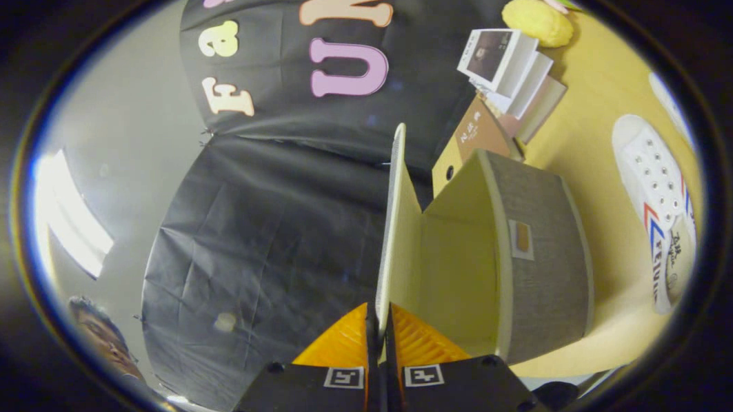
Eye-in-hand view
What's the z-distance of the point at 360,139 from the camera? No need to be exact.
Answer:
about 103 cm
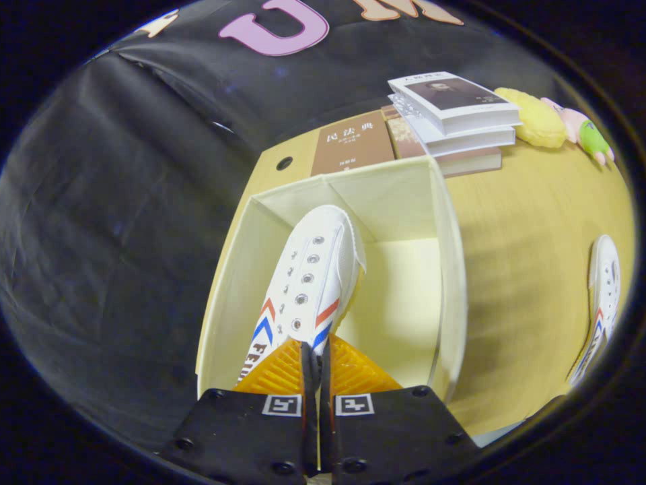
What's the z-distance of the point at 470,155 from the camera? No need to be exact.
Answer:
about 26 cm
